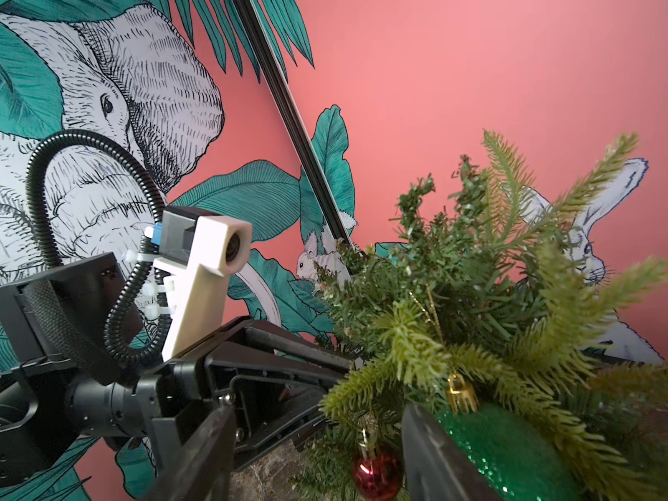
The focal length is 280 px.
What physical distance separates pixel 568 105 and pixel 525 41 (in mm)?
97

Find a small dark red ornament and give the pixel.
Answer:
(378, 470)

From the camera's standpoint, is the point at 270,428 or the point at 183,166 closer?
the point at 270,428

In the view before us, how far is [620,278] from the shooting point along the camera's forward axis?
5.05 inches

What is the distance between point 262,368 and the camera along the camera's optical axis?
15.3 cm

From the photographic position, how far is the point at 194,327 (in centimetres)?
15.7

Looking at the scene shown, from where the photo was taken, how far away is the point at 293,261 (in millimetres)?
780

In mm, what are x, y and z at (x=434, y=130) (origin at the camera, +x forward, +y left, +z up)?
(530, -181, 203)

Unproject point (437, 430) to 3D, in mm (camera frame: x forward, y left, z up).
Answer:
(77, -28, -46)

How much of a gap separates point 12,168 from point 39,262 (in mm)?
159

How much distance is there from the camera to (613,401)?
0.166 meters

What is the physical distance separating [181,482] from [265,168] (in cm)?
73.6

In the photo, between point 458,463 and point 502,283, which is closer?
point 458,463

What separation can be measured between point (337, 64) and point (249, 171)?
0.307 metres

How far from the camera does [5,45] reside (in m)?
0.455

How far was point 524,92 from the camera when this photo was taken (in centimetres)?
41.5

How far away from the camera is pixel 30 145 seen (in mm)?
471

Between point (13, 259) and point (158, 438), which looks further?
point (13, 259)
